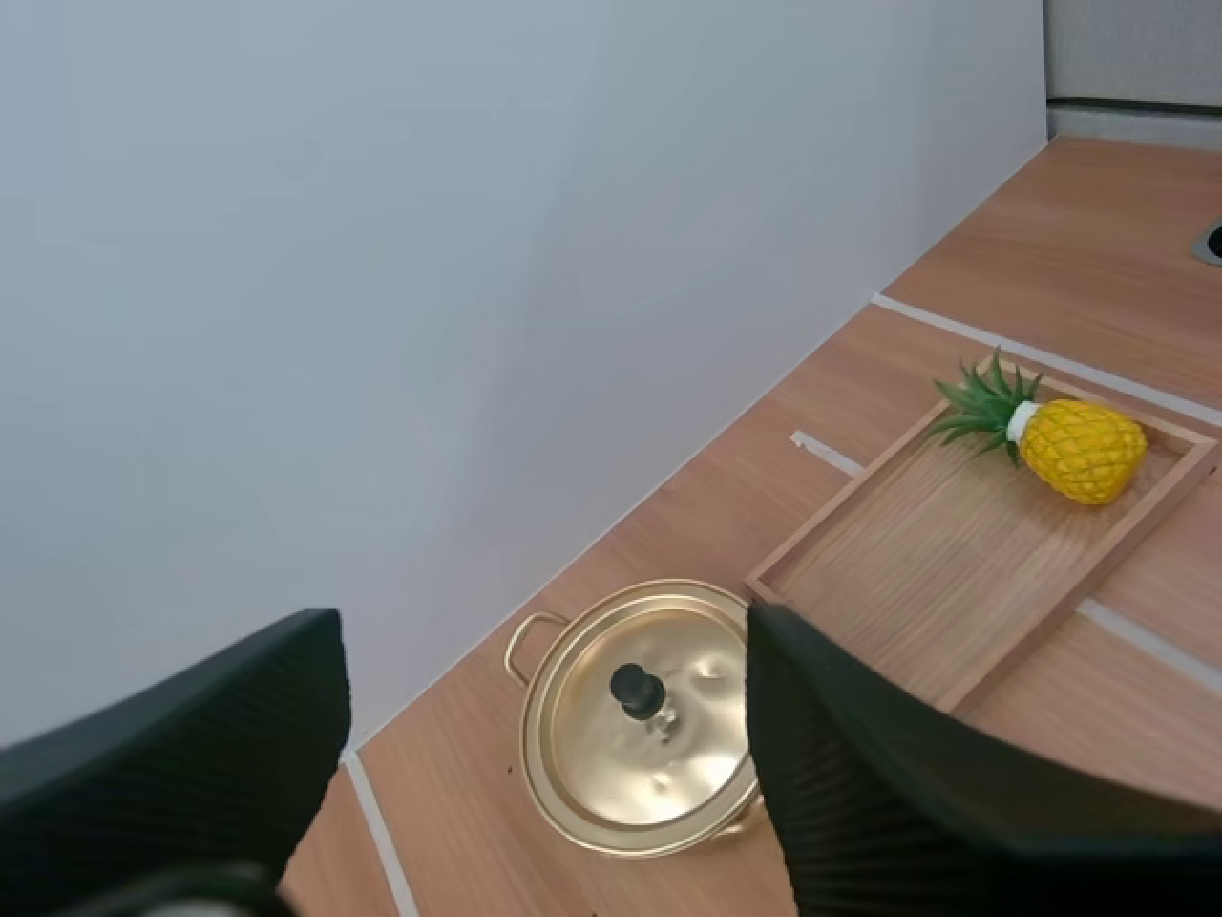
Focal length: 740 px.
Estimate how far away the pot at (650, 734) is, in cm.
45.2
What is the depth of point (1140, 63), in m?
0.647
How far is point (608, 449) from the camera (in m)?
0.606
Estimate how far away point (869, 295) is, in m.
0.694
